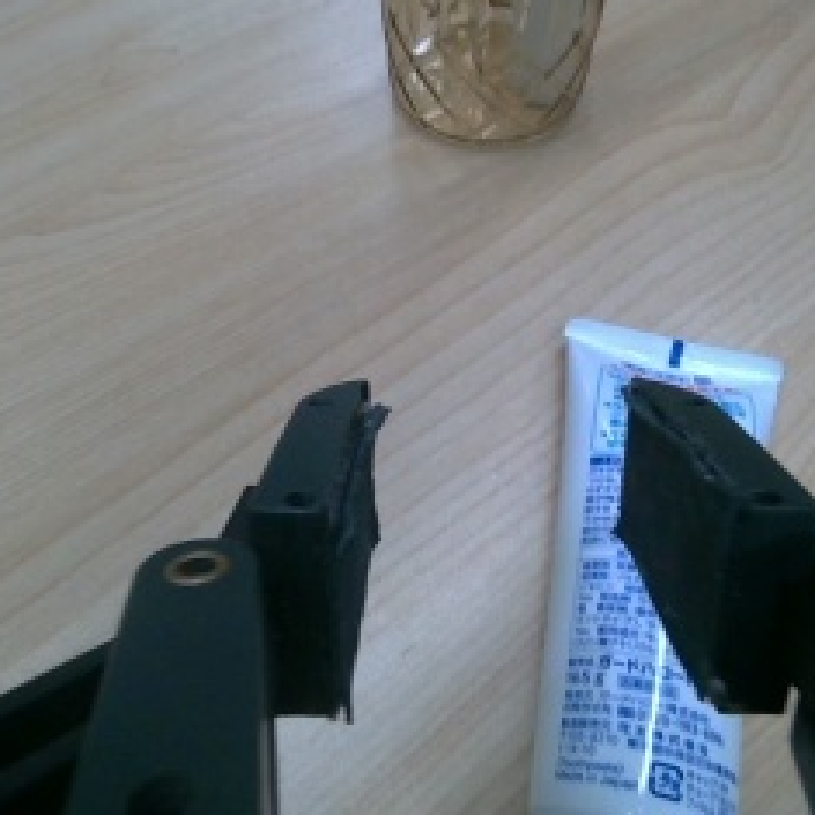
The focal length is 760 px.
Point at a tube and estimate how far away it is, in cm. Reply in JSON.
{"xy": [632, 660], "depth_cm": 15.1}
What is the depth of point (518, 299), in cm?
23.5
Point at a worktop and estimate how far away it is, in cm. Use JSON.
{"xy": [39, 244], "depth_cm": 24.8}
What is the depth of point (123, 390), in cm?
22.2
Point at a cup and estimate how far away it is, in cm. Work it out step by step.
Position in the image: (487, 60)
Opposite edges: (390, 62), (587, 62)
Size in the image = 587 - 390 = 197 px
Physical size ≈ 6.7 cm
Depth = focal length · physical size / size in the image = 760 · 6.7 / 197 = 25.8 cm
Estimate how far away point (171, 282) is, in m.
0.240
